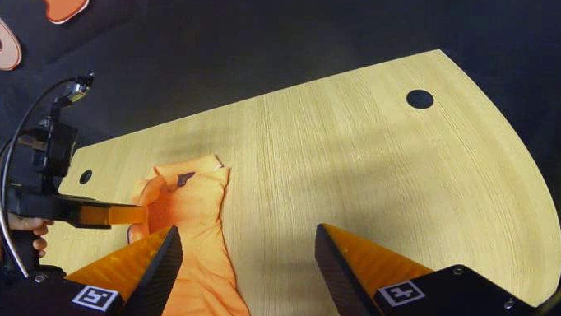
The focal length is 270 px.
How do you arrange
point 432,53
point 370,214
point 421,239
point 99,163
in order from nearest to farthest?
point 421,239, point 370,214, point 432,53, point 99,163

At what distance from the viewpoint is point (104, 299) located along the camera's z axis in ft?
0.21

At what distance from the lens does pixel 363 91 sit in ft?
1.69

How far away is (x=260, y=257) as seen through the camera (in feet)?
1.19

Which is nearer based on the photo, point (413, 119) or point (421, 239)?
point (421, 239)

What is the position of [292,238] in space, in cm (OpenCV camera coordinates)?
(2.0, 13.3, 37.1)

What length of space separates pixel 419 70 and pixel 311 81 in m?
0.26

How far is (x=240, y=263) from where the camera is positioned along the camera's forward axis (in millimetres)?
364

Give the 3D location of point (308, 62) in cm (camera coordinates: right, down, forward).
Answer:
(6.2, -22.0, 51.4)

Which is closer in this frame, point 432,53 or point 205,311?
point 205,311

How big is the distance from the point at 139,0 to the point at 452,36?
639 mm

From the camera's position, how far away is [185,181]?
49.6 cm

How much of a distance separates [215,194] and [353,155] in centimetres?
24.6

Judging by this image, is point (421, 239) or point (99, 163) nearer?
point (421, 239)

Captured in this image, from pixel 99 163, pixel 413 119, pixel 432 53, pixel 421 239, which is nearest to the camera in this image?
pixel 421 239

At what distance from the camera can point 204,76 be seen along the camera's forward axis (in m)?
0.52

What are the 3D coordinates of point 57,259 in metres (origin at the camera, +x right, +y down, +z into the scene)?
(-0.517, 0.317, 0.430)

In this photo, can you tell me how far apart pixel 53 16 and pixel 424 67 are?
2.576 feet

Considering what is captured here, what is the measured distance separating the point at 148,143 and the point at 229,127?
23.5 centimetres

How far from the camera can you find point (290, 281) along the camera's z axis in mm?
327

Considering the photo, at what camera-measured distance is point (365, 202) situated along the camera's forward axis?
37.4cm

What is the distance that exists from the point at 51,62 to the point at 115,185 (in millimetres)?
375

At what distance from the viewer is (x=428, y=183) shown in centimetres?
35.8
